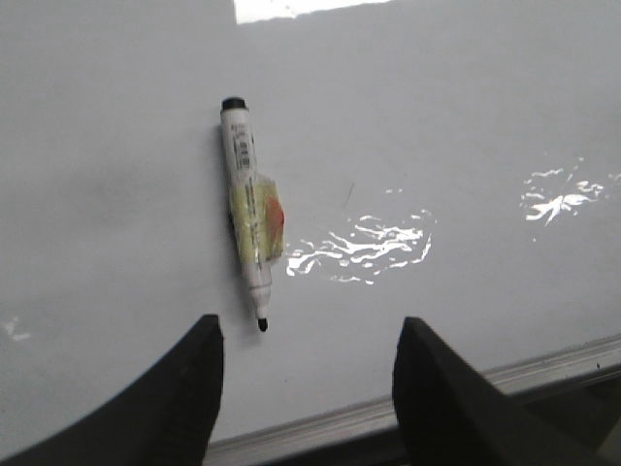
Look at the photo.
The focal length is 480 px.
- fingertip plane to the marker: 13 centimeters
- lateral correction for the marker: left: 3 centimeters
